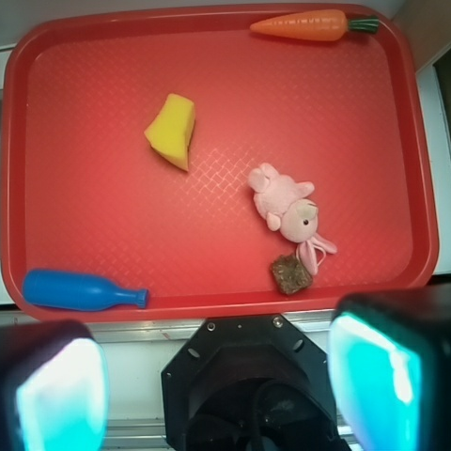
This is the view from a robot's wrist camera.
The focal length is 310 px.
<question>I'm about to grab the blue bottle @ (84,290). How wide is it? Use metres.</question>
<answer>About 0.034 m.</answer>
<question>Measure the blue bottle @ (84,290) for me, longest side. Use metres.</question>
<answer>About 0.119 m.</answer>
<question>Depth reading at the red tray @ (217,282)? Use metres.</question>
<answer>About 0.303 m.</answer>
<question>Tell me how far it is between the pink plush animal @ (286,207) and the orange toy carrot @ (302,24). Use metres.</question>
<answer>About 0.192 m.</answer>
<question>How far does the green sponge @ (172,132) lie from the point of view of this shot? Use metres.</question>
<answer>About 0.298 m.</answer>
